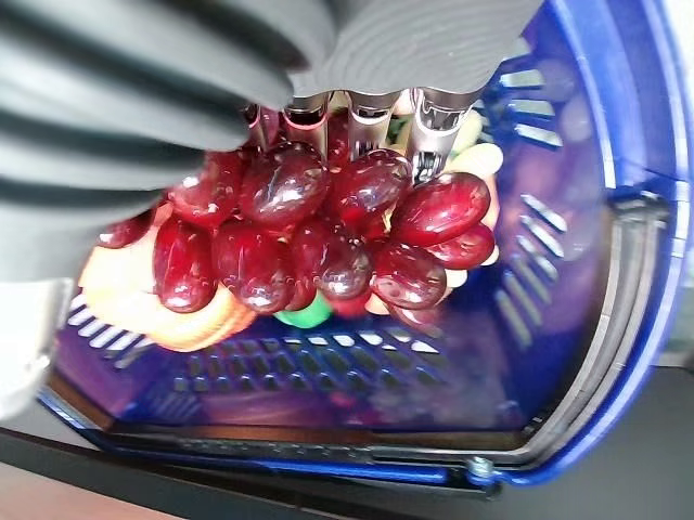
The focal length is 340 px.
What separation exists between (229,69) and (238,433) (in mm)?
295

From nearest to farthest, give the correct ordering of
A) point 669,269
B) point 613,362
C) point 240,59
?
1. point 240,59
2. point 669,269
3. point 613,362

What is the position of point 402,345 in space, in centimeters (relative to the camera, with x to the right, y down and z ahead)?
(6.5, 6.2, 31.5)

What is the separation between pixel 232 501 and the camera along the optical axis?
26.2cm

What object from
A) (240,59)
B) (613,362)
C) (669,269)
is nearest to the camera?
(240,59)

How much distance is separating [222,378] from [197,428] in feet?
0.183

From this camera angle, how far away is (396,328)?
0.334 m

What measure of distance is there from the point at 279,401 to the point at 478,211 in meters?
0.261

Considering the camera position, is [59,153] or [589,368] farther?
[589,368]

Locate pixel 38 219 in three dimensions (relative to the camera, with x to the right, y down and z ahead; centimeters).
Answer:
(-6.6, -1.3, 7.6)

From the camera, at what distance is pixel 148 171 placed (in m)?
0.077

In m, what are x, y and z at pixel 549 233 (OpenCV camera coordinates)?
(0.141, -0.029, 0.224)

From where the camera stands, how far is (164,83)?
60 mm

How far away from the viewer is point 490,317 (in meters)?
0.297

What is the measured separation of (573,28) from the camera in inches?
5.05

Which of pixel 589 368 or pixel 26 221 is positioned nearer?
pixel 26 221

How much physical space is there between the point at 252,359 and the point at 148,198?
30.2 cm

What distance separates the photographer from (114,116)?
2.42 inches

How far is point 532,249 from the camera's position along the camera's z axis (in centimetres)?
24.8

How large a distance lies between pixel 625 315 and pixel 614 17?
12.4 centimetres

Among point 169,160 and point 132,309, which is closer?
point 169,160

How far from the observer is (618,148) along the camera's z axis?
14.1cm

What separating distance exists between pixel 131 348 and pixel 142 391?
4.7cm
